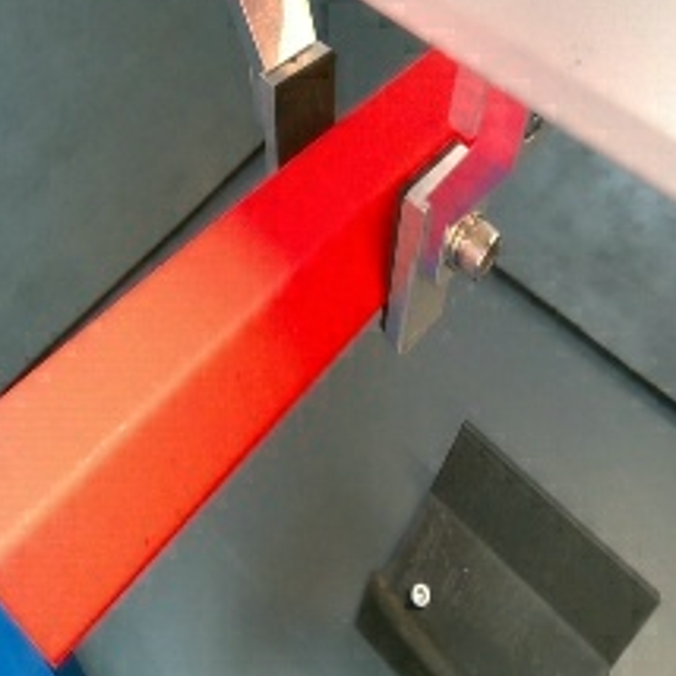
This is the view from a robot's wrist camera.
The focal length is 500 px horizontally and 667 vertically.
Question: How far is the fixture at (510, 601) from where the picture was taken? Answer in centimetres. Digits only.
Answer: 28.1

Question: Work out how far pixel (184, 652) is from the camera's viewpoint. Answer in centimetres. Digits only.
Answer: 26.7

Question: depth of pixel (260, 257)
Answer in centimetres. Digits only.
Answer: 11.1

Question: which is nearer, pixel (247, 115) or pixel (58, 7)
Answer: pixel (58, 7)

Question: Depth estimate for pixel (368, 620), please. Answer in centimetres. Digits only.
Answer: 27.7

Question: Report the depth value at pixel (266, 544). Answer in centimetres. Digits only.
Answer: 29.5

